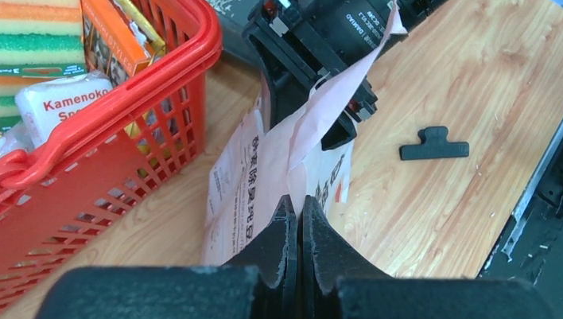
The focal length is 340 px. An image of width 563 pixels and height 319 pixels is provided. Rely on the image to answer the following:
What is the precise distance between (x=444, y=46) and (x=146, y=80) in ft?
1.585

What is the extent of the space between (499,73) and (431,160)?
0.653ft

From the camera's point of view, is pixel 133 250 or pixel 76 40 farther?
pixel 133 250

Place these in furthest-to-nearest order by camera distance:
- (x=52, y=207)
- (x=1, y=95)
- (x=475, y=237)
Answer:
(x=475, y=237) → (x=1, y=95) → (x=52, y=207)

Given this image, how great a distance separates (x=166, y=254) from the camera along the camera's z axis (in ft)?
1.342

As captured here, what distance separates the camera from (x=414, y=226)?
1.430ft

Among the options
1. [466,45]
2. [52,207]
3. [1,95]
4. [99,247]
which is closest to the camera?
[52,207]

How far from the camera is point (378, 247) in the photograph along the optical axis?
0.425m

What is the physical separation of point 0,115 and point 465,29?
0.623m

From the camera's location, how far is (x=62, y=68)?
32.9 centimetres

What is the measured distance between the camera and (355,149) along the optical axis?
463mm

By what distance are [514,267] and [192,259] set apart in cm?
40.7

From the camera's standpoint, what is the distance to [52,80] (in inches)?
12.77

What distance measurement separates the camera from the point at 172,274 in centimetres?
3.4

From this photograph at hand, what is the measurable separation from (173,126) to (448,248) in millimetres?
364

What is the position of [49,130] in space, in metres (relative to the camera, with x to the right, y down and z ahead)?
(-0.186, -0.023, 0.287)

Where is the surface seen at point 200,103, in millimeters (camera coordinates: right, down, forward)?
(-71, -50, 311)

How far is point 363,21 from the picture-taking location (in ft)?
0.656

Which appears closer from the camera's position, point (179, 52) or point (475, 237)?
point (179, 52)

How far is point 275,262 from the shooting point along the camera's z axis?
3.07 inches

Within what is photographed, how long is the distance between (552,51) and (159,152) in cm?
62.7

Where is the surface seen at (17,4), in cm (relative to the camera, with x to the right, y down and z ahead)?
(-21.3, -12.5, 29.0)

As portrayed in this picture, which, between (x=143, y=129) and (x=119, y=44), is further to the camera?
(x=119, y=44)
